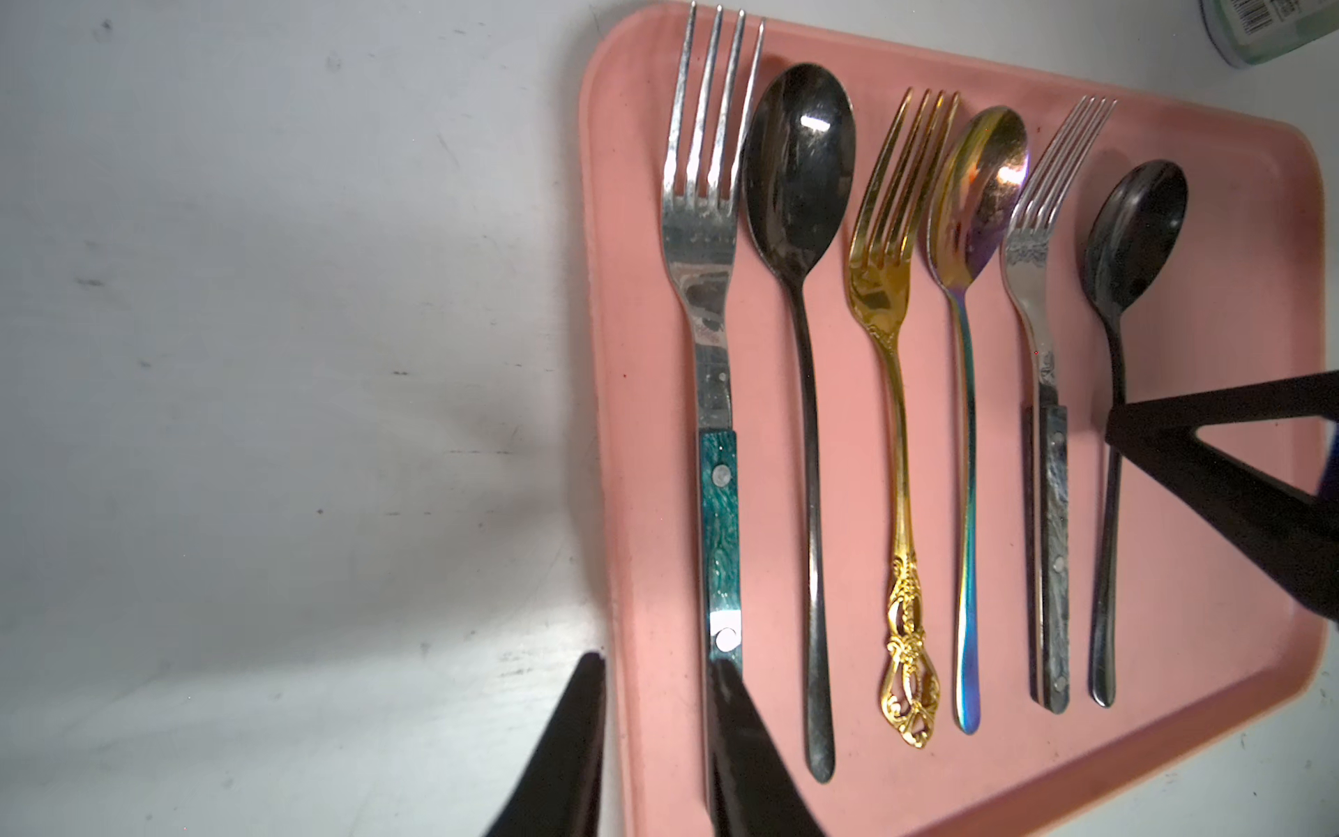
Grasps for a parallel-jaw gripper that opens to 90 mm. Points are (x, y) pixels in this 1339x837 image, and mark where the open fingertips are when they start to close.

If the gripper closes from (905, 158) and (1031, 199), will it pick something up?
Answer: Yes

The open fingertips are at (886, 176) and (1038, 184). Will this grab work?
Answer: Yes

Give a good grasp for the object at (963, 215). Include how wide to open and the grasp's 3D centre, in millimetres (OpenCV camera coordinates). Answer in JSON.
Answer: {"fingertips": [[895, 196], [1031, 184]], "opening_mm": 65, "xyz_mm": [109, -73, 167]}

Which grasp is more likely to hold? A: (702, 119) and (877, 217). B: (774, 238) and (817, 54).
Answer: A

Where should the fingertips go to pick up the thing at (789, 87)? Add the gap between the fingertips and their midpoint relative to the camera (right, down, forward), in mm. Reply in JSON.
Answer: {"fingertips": [[715, 141], [869, 193]], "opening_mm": 56, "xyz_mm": [42, -70, 147]}

